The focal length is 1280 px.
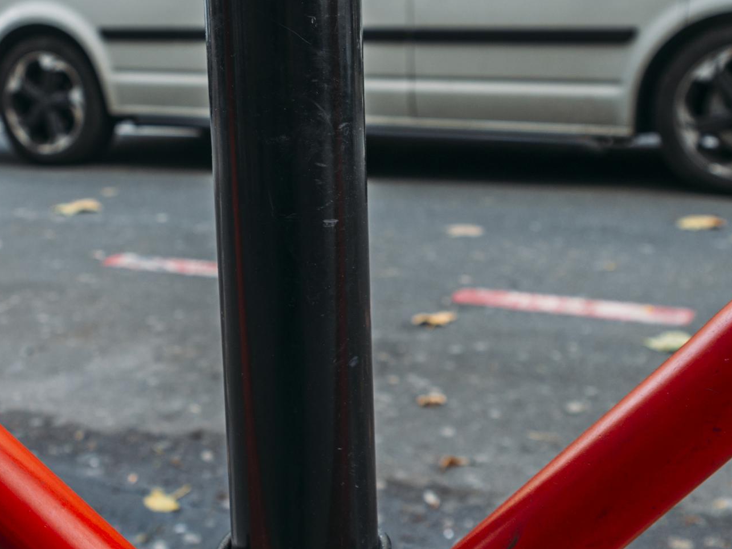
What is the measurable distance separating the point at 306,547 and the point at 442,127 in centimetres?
528

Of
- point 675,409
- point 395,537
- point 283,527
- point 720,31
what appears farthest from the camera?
point 720,31

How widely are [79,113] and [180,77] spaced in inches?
29.8

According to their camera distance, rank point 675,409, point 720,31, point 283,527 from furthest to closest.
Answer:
point 720,31 → point 283,527 → point 675,409

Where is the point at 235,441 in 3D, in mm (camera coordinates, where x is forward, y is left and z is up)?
(1052, 108, -138)

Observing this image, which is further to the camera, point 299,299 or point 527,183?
point 527,183

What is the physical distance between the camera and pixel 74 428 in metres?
3.07

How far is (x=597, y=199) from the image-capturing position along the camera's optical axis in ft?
18.8

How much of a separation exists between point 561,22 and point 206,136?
2.78 m

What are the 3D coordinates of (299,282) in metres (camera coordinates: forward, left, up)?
(0.96, 0.05, -0.01)

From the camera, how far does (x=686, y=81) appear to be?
5.67 metres

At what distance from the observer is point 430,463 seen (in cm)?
285

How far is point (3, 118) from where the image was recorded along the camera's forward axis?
23.8 ft

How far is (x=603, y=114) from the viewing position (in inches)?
231

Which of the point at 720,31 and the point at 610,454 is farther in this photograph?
the point at 720,31

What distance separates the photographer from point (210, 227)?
543 cm

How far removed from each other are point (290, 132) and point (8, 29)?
6529 mm

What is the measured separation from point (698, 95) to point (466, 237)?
55.9 inches

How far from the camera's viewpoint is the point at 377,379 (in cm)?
337

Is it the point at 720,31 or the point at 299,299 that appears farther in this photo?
the point at 720,31

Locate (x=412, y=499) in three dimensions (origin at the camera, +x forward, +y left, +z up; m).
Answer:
(2.67, -0.09, -0.46)

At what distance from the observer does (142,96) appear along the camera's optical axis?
266 inches

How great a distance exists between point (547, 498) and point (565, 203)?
4872 mm
